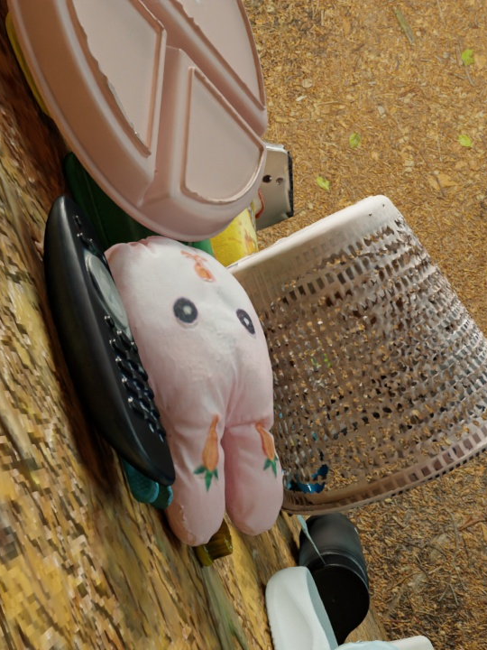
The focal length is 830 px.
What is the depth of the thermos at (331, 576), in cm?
81.9
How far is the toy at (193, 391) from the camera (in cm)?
41.5
